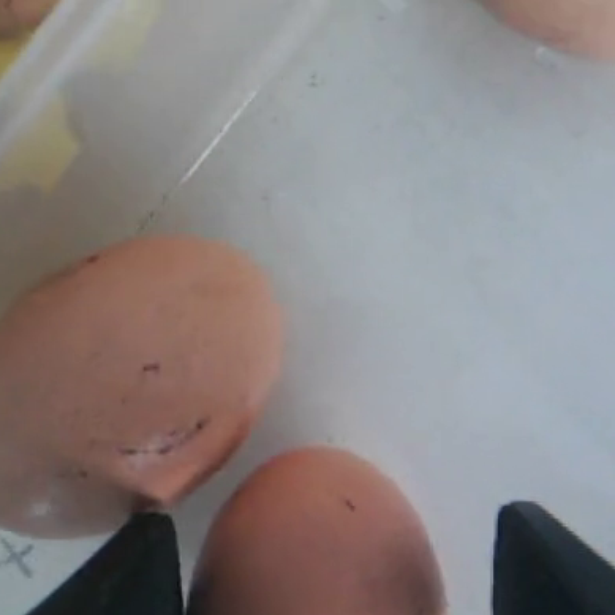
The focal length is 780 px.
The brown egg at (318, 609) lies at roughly 11cm from the camera.
